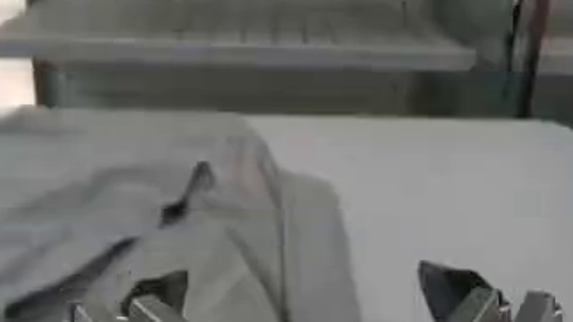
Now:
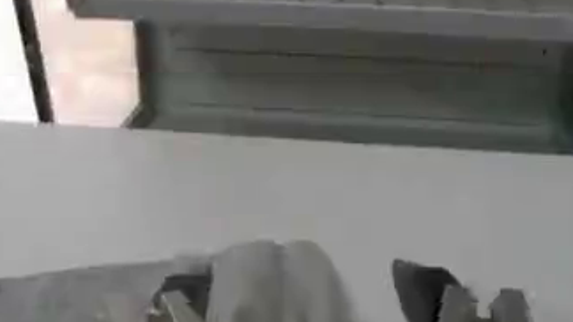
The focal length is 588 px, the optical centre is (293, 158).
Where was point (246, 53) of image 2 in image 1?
[139, 93]
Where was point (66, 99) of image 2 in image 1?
out of view
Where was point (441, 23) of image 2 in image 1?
[290, 56]
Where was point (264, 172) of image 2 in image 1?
[101, 129]
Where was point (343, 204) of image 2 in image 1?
[152, 143]
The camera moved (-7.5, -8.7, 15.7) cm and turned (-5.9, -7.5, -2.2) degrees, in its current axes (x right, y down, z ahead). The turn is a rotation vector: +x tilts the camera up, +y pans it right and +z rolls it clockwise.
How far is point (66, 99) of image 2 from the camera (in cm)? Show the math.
Match in image 1: out of view, so can't triangulate
Depth ≈ 102.8 cm
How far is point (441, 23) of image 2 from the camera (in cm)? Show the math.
Match in image 1: (290, 56)
Lens distortion: small
With the camera's turn undone = (290, 56) rotated by (5.9, 7.5, 2.2) degrees = (374, -7)
Parallax in x = 374 − 441 = -67 px
Pixels from centre = 374 − 293 = 81 px
Depth = (focal length × move right − pixels from centre × move ahead) ÷ parallax = (588 × (-7.5) − 81 × 15.7) ÷ (-67) = (-4410 − 1271.7) ÷ (-67) = -5681.7 ÷ (-67) = 84.8 cm
